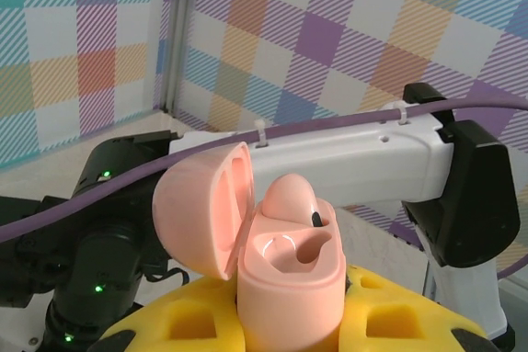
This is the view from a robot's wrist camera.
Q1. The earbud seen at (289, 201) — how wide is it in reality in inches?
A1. 0.5 in.

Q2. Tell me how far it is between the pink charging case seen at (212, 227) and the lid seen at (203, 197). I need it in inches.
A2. 0.2 in.

